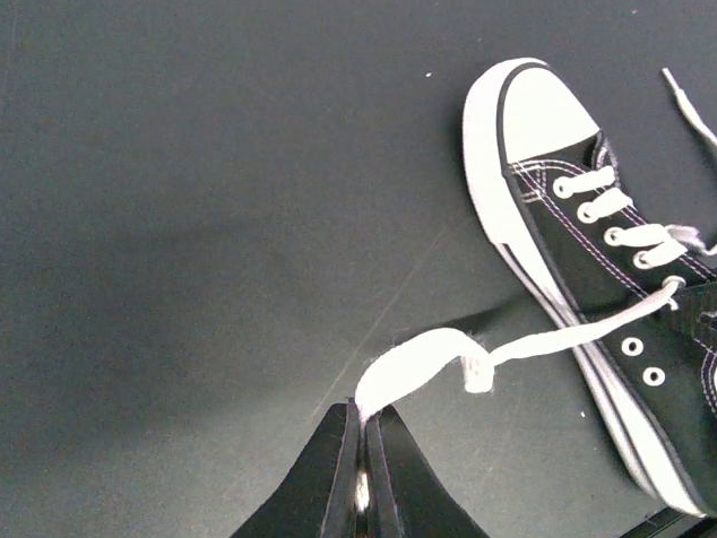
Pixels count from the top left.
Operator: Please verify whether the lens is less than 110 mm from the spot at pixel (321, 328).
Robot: No.
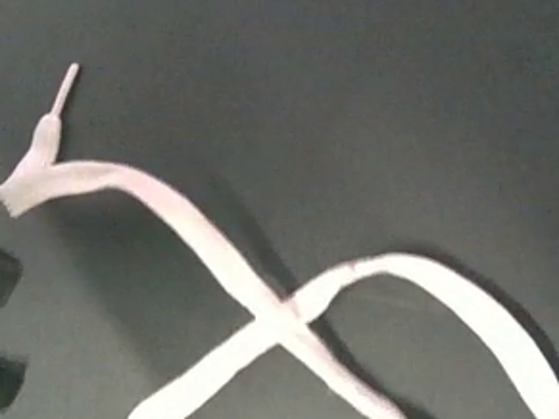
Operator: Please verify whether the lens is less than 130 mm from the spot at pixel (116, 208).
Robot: No.
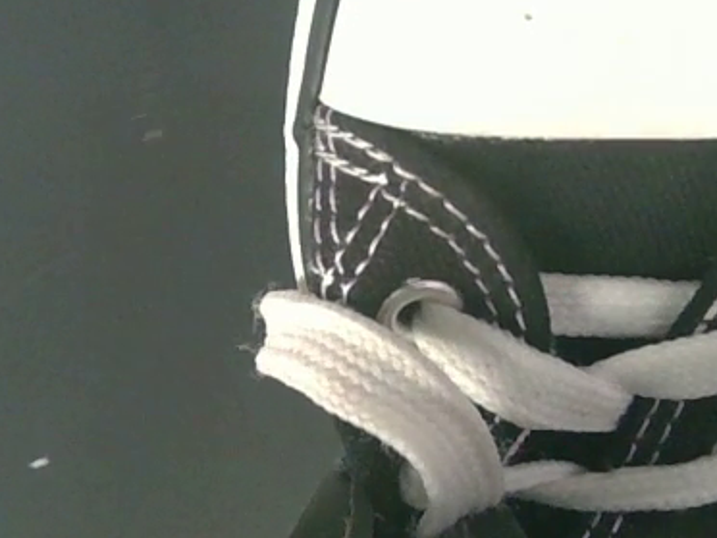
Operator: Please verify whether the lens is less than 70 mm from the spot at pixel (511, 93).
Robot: No.
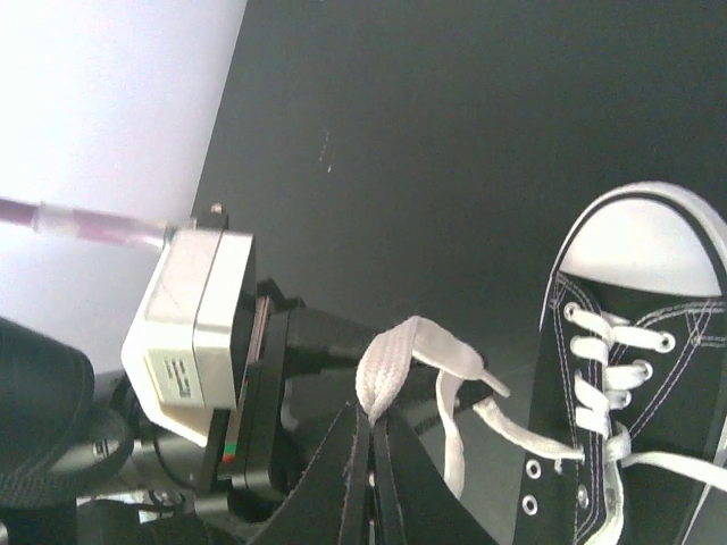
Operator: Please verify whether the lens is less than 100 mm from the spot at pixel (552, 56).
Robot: No.
